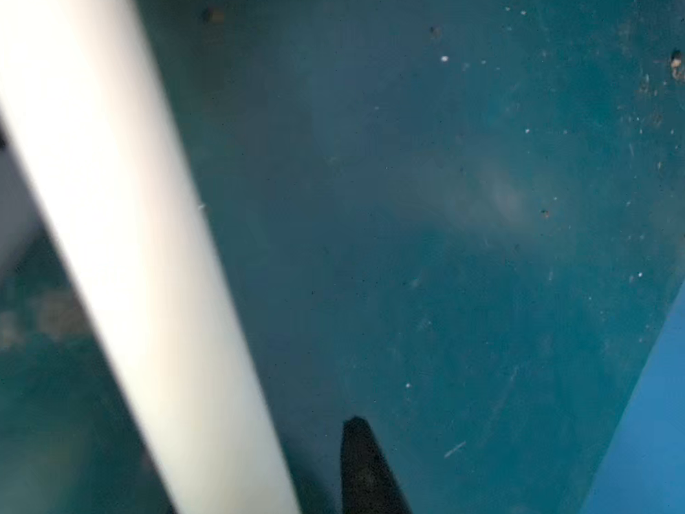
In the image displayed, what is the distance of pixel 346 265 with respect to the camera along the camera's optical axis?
142 mm

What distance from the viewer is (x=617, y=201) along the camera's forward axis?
0.255 meters

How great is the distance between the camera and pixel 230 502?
0.063m

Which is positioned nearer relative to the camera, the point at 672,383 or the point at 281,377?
the point at 281,377

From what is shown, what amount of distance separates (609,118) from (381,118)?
5.77 inches

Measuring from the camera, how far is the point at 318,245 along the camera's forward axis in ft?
0.435

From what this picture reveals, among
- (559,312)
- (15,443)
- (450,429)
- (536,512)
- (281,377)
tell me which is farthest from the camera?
(536,512)

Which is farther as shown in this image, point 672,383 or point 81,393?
point 672,383

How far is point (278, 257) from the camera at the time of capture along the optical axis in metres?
0.125

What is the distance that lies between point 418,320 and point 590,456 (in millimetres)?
185

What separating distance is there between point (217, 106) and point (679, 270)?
33.7cm

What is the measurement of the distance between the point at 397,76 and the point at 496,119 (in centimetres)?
5.4

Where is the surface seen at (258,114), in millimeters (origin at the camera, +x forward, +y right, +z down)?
(110, -21, -33)

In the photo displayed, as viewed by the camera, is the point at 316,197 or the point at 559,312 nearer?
the point at 316,197

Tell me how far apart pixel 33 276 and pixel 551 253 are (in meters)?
0.204

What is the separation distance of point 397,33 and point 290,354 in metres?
0.092

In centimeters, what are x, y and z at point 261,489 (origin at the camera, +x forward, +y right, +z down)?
(6.6, -1.2, 2.9)

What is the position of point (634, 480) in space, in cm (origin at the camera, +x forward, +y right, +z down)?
(33.6, 17.3, 12.3)

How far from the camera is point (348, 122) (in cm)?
13.0

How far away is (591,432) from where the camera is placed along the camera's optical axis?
291mm

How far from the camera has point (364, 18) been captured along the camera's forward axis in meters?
0.125

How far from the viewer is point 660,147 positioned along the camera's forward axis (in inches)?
10.98

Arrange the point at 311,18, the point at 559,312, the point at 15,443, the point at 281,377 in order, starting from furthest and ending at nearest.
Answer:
1. the point at 559,312
2. the point at 281,377
3. the point at 311,18
4. the point at 15,443
